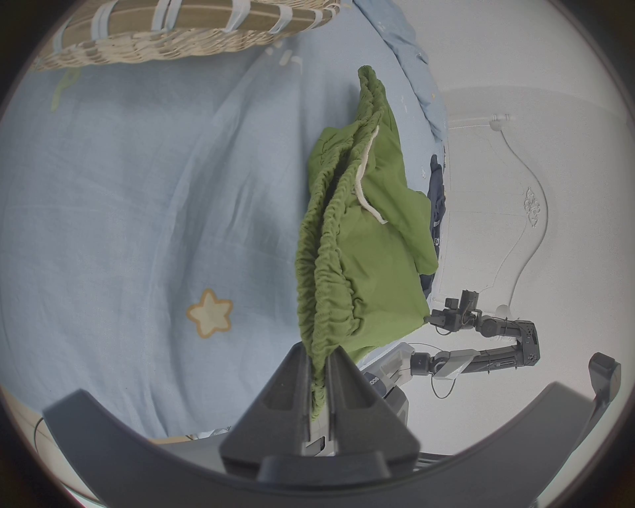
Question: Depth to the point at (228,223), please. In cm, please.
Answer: approx. 11.4 cm

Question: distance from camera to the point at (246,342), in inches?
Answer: approx. 5.2 in

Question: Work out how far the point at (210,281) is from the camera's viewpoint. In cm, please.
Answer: approx. 10.9 cm

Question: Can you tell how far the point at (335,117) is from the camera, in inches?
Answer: approx. 6.9 in

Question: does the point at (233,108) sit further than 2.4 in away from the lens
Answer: yes

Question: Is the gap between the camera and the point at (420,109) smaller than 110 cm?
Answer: yes

